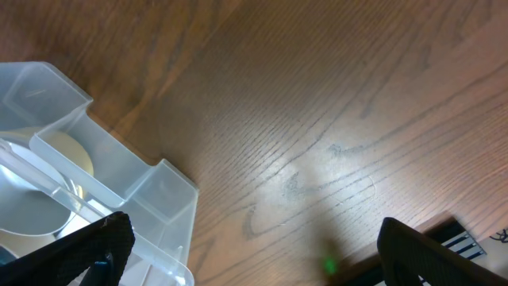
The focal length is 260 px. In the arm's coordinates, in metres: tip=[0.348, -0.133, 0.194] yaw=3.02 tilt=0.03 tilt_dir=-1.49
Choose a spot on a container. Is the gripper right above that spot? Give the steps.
Container: pixel (103, 169)
Going straight down, the gripper lands at: (254, 100)
Gap right in the picture: about -0.192 m
Gap up in the picture: about -0.090 m
Picture right, in the arm's axes = (cos(yaw), sin(yaw)) = (cos(3.02), sin(3.02)) = (-0.993, 0.121)
Picture up, in the arm's axes = (-sin(yaw), cos(yaw)) = (-0.121, -0.993)
Move = gap right * picture right + gap up * picture up = -0.192 * (-0.993, 0.121) + (-0.090) * (-0.121, -0.993) = (0.202, 0.066) m
Target = tip + move = (0.348, -0.133) + (0.202, 0.066) = (0.550, -0.067) m
Distance to move = sqrt(0.202^2 + 0.066^2) = 0.213 m
Lined up (within 0.02 m)? 0.213 >= 0.02, so no
